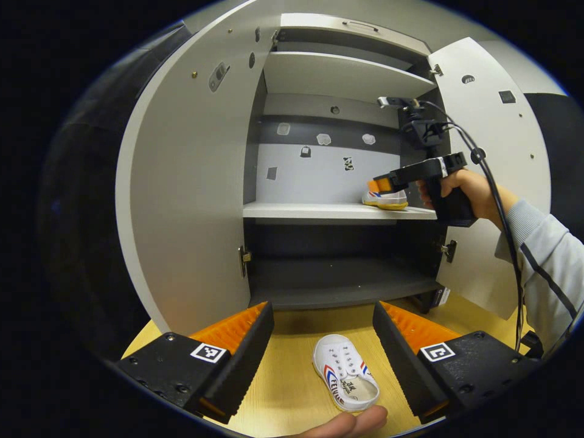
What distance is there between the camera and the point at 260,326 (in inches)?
4.39

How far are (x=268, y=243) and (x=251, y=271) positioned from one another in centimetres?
14.8

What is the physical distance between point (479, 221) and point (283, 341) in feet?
1.594

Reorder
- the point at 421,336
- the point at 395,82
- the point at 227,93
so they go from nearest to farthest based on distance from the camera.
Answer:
the point at 421,336, the point at 227,93, the point at 395,82

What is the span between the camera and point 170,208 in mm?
128

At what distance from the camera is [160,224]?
0.379ft

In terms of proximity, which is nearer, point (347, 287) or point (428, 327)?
point (428, 327)

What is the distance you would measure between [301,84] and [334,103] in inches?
5.34

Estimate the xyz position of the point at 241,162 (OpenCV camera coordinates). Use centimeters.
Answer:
(-8.6, -10.5, 30.2)

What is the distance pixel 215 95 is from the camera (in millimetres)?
157

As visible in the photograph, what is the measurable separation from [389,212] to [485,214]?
0.190 meters

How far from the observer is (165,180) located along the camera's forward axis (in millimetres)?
118

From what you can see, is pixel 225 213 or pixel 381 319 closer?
pixel 381 319

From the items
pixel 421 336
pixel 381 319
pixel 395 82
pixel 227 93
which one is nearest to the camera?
pixel 421 336

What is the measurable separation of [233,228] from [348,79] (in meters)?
0.543

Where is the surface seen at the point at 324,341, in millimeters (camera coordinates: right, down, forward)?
(51, 267, 299)

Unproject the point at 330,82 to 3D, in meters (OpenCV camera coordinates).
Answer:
(0.092, -0.462, 0.433)

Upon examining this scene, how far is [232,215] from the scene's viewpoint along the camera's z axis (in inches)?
11.03

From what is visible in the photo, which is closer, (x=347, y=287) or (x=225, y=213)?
(x=225, y=213)

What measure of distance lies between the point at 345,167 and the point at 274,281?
0.436 m

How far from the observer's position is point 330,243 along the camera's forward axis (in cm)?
59.4

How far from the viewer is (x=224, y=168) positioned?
0.234 meters

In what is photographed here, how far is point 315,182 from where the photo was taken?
1.933 feet
